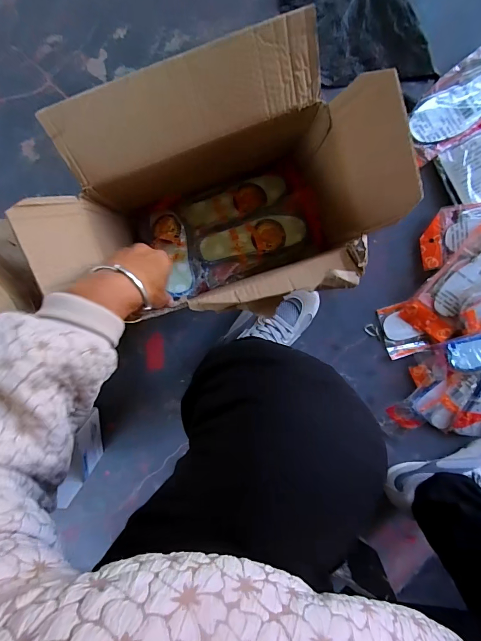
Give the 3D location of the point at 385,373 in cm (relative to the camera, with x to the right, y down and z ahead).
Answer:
(25.6, 9.4, 59.9)

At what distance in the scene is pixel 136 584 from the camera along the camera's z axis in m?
0.12

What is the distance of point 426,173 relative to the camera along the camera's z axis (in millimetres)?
560

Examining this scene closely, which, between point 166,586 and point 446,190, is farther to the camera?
point 446,190

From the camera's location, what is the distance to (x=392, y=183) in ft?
1.14

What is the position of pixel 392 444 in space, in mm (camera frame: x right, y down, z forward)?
(275, 225, 607)

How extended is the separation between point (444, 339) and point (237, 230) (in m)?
0.39

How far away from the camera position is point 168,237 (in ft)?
1.65

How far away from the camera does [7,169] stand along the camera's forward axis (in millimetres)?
586

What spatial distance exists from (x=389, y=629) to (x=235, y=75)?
17.56 inches

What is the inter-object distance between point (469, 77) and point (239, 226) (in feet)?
1.37

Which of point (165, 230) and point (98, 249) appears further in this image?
point (165, 230)

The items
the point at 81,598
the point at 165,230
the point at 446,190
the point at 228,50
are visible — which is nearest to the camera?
the point at 81,598

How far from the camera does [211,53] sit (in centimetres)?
34.2

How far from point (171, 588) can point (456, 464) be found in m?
0.61

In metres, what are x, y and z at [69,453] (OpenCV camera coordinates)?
(-0.127, 0.100, 0.257)

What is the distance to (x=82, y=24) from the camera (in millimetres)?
559

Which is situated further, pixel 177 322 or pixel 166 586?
pixel 177 322

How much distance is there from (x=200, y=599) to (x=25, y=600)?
0.200 ft

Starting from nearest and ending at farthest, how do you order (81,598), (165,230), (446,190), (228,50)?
(81,598) < (228,50) < (165,230) < (446,190)

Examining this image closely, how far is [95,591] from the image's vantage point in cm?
11.9

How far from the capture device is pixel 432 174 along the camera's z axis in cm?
55.9

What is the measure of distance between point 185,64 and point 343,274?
0.822 feet
